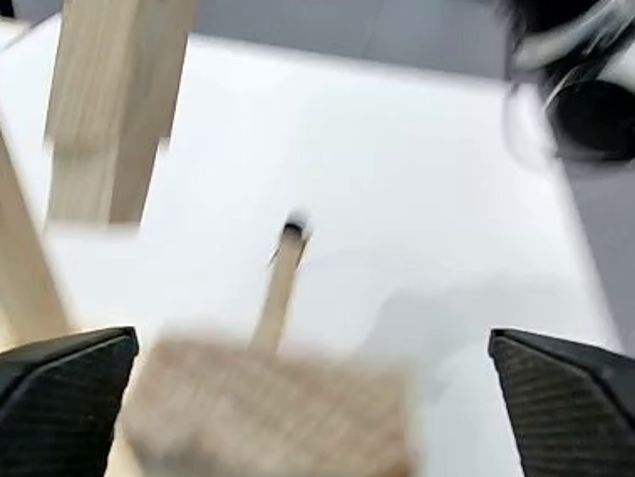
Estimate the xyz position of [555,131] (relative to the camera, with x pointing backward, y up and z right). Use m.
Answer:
(-0.357, 0.070, 0.159)

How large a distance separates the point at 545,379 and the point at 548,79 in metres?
0.31

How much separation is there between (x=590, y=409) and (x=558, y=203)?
0.52m

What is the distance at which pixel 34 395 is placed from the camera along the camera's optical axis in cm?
6.4

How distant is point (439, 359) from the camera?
36.1 cm

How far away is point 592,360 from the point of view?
7.0 cm

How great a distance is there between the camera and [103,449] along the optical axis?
0.08 m

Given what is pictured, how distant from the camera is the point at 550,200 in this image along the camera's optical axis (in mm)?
538

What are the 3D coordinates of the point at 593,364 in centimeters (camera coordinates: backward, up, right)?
(-6.9, -1.7, 3.8)

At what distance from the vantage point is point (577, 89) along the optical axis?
0.34m

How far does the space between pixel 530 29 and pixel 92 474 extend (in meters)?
0.35

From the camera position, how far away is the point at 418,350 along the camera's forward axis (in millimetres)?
365

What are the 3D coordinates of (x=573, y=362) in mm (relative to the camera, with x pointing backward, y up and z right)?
(-72, -18, 37)

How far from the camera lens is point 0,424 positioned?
0.188 feet

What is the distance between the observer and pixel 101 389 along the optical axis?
3.30 inches
